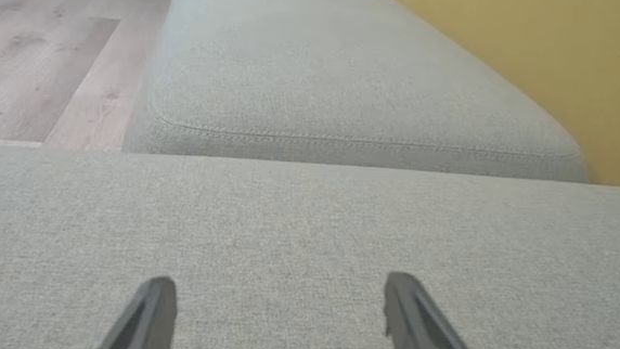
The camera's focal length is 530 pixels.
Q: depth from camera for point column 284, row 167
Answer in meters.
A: 0.426
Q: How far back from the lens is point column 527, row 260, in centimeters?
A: 32.4
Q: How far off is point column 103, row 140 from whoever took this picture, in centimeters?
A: 125.8
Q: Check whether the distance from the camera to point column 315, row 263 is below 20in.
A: Yep
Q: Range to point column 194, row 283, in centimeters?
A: 26.3
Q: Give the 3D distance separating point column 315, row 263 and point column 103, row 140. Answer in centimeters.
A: 109.4
